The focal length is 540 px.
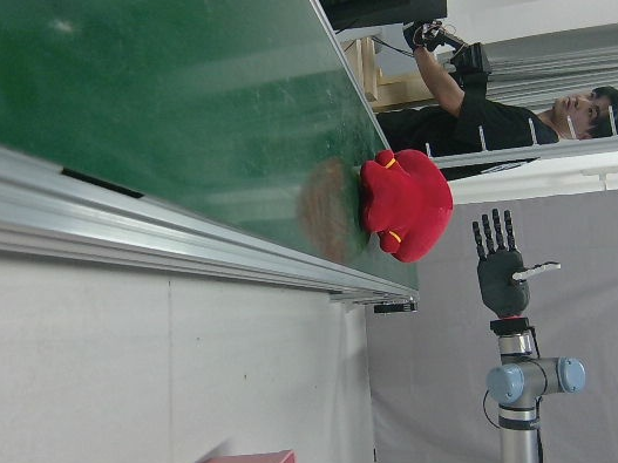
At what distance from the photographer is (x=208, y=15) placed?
0.296m

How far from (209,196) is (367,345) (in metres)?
1.492

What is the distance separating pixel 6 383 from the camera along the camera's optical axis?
0.388 m

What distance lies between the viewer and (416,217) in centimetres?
75.0

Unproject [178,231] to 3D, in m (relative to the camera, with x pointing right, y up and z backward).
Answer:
(-0.059, 0.000, -0.248)

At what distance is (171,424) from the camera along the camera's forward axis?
0.592 metres

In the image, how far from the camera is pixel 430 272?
167.1 centimetres

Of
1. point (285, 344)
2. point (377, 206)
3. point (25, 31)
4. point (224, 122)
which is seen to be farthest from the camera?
point (285, 344)

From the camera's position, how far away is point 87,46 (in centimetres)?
19.2

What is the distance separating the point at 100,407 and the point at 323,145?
31.5 centimetres

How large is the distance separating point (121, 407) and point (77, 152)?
0.390 metres

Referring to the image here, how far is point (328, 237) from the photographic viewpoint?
0.526 m

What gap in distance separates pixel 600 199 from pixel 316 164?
4.462ft

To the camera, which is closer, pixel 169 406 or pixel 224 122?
pixel 224 122

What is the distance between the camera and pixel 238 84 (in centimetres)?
32.8

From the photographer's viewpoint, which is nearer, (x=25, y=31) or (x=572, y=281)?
(x=25, y=31)

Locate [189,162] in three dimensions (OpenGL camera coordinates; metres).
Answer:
(-0.057, 0.033, -0.258)

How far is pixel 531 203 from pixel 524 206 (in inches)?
0.89

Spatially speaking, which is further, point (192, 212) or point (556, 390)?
point (556, 390)

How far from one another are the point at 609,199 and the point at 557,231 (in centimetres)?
17.0

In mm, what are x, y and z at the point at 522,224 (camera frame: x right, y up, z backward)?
(642, 21, -1619)

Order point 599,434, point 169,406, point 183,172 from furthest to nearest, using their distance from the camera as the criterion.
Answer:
point 599,434 → point 169,406 → point 183,172

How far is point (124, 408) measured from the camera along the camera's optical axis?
51.5cm
